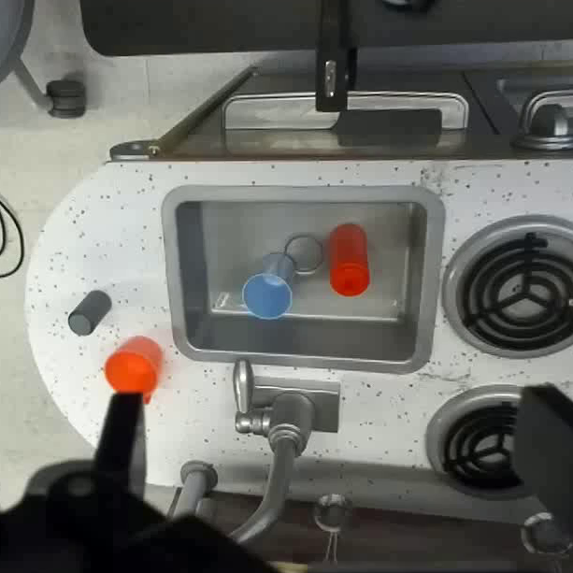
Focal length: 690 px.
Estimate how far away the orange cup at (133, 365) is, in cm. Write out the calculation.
Actual size ≈ 5.4 cm
Edges: (108, 356), (159, 375)
Size in the image = √((159 − 108)² + (375 − 356)²) = 54 px
Depth = focal length × actual size ÷ size in the image = 690 × 5.4 ÷ 54 = 69.0 cm
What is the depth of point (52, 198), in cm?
125.8
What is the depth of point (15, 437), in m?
1.567
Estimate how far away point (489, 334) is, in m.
0.587
